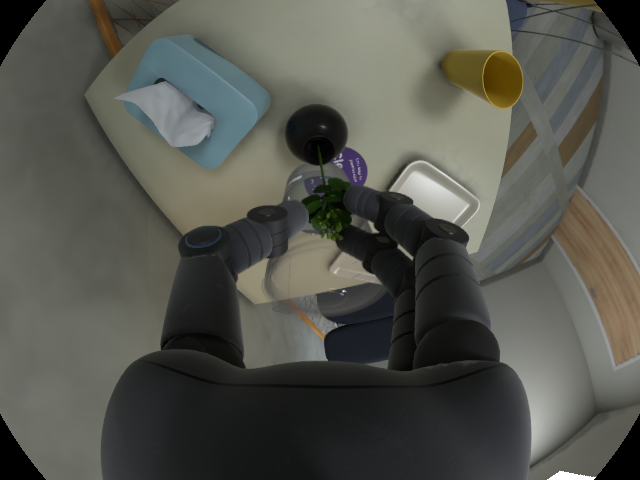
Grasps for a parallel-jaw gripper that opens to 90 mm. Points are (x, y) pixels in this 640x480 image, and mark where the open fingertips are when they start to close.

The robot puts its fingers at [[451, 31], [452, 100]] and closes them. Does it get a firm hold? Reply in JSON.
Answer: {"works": false, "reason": "misses"}

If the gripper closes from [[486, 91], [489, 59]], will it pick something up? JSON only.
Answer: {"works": false, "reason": "too_narrow"}

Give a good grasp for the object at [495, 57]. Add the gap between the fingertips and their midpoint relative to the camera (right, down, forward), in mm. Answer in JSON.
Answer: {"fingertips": [[483, 107], [490, 42]], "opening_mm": 90, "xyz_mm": [203, -200, 155]}

